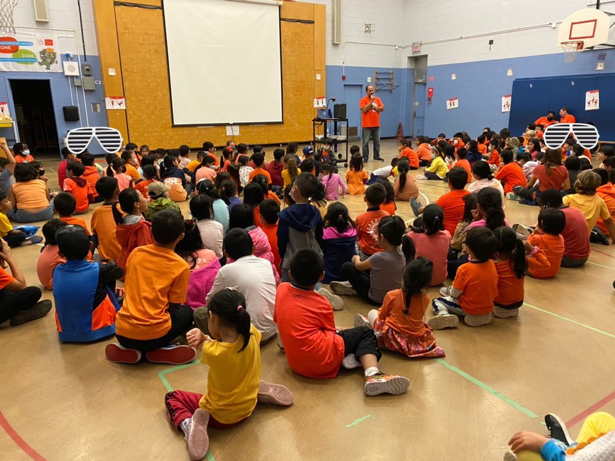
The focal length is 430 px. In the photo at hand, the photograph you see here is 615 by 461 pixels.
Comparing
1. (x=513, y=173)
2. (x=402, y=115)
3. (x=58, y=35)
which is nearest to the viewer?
(x=513, y=173)

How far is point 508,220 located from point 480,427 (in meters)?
4.20

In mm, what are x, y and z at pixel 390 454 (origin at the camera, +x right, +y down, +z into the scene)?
(374, 1014, 1960)

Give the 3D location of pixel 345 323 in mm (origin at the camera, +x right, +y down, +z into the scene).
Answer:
(279, 680, 3168)

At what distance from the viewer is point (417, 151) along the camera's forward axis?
10.5m

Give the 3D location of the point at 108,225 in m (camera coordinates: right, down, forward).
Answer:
(-1.87, -0.04, 4.05)

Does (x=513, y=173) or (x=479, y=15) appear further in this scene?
(x=479, y=15)

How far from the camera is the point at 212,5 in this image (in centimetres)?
1235

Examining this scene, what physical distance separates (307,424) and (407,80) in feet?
52.2

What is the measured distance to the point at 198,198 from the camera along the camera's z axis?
3729 millimetres

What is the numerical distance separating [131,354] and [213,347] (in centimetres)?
96

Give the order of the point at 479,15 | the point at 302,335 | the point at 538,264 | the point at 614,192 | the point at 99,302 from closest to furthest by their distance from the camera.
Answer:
the point at 302,335 < the point at 99,302 < the point at 538,264 < the point at 614,192 < the point at 479,15

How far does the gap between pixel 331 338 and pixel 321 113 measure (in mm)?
12715

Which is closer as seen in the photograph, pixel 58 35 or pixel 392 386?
pixel 392 386

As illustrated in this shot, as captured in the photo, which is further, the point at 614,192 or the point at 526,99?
the point at 526,99

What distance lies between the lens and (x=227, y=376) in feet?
6.43

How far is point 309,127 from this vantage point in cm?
1456

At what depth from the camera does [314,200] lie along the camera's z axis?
12.2 ft

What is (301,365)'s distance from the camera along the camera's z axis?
2.44 m

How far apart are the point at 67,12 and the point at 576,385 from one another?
12.7 meters

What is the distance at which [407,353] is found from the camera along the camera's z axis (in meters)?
2.68

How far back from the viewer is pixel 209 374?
2.00m

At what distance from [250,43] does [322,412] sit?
505 inches
